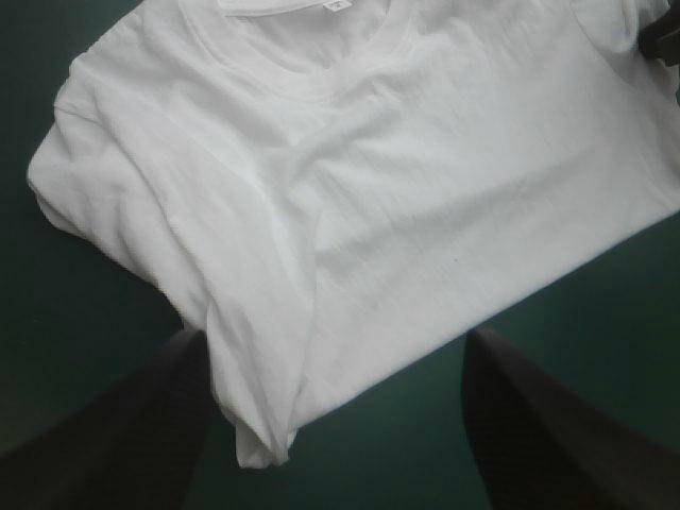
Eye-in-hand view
**In 3D, how far are the fingertips from the T-shirt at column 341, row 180?
a) 25.0cm
b) 40.3cm
c) 9.6cm
d) 15.5cm**
a

